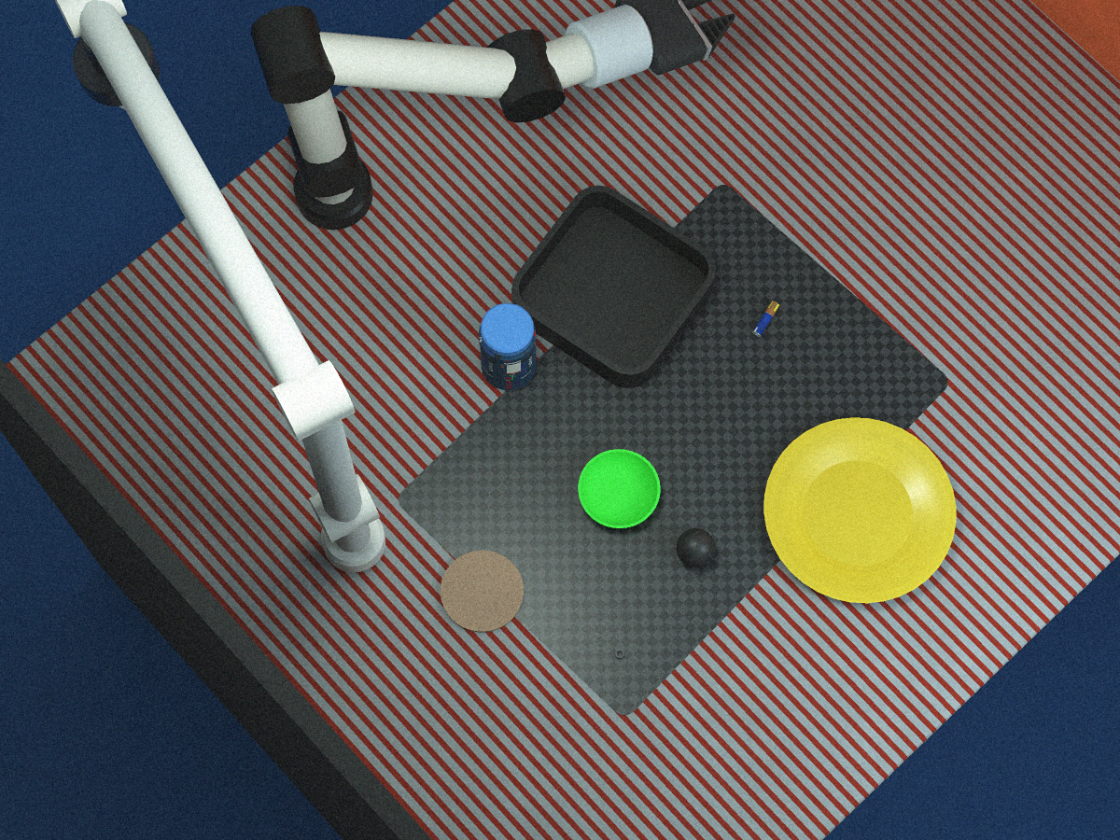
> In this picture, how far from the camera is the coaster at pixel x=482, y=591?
Approximately 2.5 metres
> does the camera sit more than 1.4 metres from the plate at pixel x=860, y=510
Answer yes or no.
Yes
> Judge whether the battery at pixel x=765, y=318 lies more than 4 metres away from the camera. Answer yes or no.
No
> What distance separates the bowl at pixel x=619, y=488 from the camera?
Approximately 2.5 metres
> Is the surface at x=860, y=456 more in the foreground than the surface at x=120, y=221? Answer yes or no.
Yes
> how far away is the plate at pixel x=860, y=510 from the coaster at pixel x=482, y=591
Approximately 0.4 metres
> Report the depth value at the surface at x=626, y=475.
Approximately 2.5 metres
